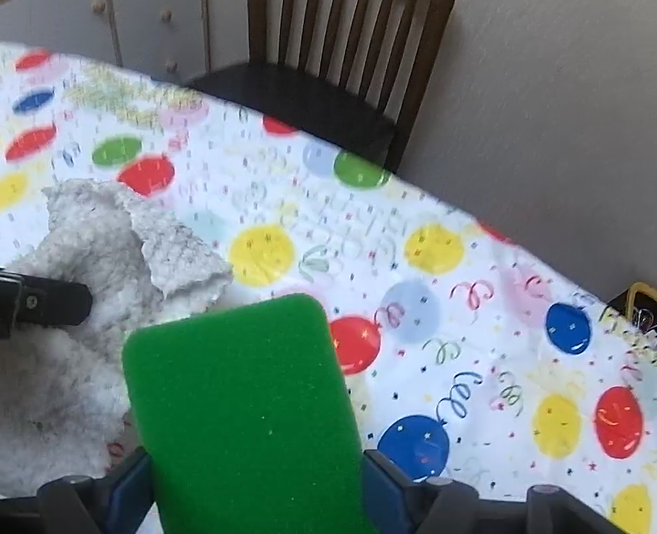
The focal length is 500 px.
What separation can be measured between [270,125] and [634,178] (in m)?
0.834

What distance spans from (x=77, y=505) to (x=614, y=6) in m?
0.955

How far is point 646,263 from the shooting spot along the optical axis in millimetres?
972

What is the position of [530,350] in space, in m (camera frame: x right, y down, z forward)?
(0.128, 0.048, 0.287)

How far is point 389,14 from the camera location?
2.748ft

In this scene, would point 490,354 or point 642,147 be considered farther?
point 642,147

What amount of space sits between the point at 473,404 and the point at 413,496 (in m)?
0.172

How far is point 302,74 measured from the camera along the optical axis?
1.005 m

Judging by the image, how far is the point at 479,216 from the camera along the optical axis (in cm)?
113.3

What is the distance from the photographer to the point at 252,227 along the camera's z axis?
1.036ft

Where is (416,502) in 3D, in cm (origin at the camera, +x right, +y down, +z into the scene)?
(2.1, 5.2, 10.1)

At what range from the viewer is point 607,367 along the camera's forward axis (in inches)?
11.39

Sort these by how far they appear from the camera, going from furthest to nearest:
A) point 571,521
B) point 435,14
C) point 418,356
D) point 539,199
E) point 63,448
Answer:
point 539,199 > point 435,14 > point 418,356 > point 63,448 > point 571,521

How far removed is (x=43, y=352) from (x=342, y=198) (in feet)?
0.754

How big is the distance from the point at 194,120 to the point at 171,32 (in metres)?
0.726

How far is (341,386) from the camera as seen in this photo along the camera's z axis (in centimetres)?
14.5

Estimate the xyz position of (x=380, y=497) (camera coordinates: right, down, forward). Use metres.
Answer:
(0.015, 0.059, 0.118)

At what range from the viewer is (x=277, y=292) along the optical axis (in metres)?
0.290

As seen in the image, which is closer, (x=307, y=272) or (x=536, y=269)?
(x=307, y=272)

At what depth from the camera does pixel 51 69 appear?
0.420 meters

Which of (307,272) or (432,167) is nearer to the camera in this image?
(307,272)

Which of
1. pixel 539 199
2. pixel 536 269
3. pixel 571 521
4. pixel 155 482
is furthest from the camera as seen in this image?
pixel 539 199

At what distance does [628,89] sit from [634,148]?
12.5cm
